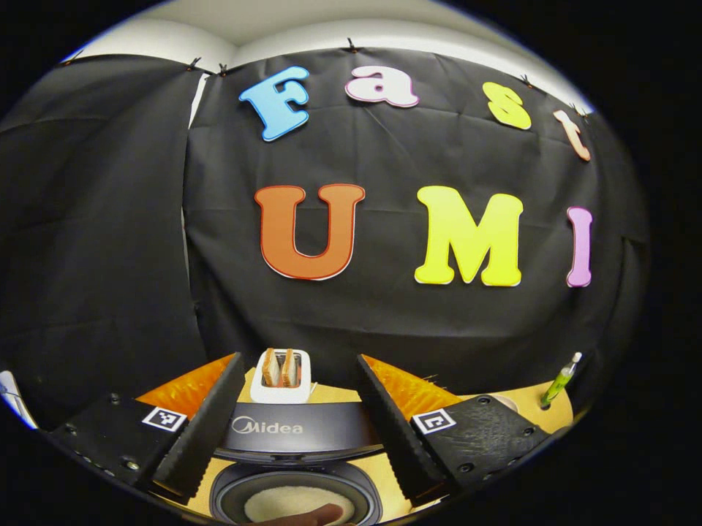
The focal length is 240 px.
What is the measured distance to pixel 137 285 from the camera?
18.17 inches

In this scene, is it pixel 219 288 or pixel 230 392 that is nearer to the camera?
pixel 230 392

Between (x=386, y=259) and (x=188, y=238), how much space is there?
61.8 cm

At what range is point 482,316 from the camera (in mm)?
603

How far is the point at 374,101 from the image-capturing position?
0.55m

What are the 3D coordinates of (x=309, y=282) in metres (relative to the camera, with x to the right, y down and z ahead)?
(-0.115, 0.062, 0.642)

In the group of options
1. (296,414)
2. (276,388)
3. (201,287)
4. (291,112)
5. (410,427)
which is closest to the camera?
(410,427)

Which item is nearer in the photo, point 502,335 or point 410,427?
point 410,427

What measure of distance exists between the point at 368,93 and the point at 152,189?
74.5 cm

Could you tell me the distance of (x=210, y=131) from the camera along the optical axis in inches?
22.40

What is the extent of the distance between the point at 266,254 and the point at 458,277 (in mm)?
552

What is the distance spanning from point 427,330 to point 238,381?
0.60m

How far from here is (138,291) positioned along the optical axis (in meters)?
0.46

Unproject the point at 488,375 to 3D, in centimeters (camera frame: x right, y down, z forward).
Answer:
(50.2, 42.9, 61.9)

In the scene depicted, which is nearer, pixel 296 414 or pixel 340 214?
pixel 296 414

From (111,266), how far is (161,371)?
0.44 m

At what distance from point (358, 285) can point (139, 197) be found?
714 millimetres

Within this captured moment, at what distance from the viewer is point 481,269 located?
23.54 inches

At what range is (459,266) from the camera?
603 mm

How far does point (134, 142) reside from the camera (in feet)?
1.21

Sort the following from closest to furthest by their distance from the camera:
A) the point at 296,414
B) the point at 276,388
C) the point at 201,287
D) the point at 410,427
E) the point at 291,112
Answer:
the point at 410,427, the point at 296,414, the point at 276,388, the point at 291,112, the point at 201,287

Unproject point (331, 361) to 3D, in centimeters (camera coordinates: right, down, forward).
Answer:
(-5.0, 34.8, 66.1)

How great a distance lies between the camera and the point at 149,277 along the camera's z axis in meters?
0.50
